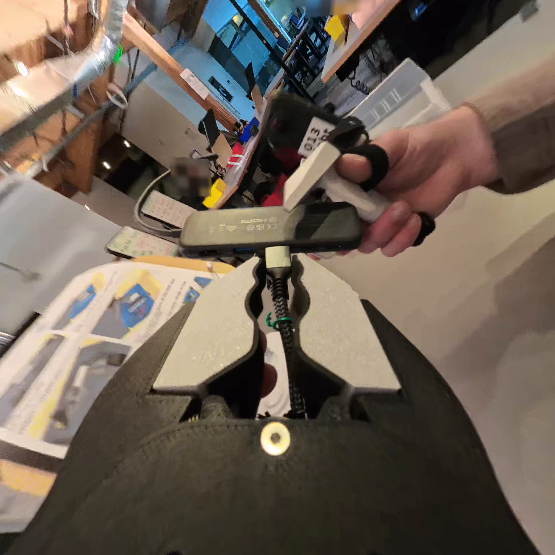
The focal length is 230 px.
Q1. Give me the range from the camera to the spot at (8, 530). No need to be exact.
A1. Its depth is about 2.3 m.

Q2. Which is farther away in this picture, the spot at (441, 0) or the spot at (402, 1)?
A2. Farther: the spot at (441, 0)

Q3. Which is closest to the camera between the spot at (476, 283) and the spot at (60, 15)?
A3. The spot at (476, 283) sits closer.

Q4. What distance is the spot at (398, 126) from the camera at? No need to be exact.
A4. Looks like 0.5 m.

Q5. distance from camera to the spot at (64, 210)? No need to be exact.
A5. Depth: 3.8 m.

